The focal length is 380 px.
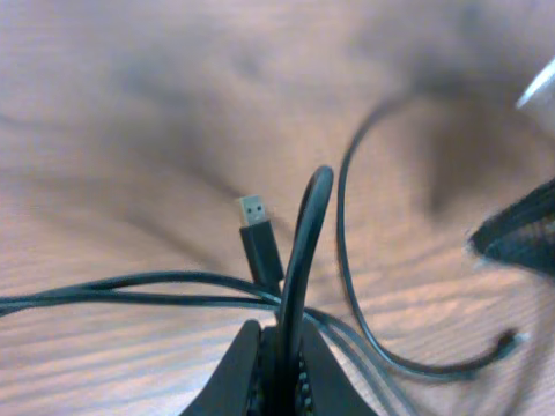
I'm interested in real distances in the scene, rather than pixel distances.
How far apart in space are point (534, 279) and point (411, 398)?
0.152 metres

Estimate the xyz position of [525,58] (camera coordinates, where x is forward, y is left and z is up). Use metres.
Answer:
(0.378, -0.253, 0.153)

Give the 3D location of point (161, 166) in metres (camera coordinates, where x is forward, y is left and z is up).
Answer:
(0.274, 0.085, 0.030)

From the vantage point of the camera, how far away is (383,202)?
0.304m

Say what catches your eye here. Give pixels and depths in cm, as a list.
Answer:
- USB plug (252, 216): 27.8 cm

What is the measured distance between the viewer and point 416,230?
305 mm

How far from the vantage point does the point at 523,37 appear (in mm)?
385

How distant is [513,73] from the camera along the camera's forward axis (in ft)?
1.211

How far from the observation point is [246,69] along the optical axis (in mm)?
308

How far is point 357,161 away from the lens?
1.013ft

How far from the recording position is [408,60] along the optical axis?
1.133ft

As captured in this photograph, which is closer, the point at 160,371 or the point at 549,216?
the point at 549,216

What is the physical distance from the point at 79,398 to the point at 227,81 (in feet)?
0.801

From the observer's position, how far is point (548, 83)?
0.190m

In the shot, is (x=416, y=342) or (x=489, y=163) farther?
(x=489, y=163)

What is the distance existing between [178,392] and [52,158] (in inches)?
7.07

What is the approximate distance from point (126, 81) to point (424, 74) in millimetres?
260

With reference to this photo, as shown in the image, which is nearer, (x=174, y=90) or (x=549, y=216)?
(x=549, y=216)
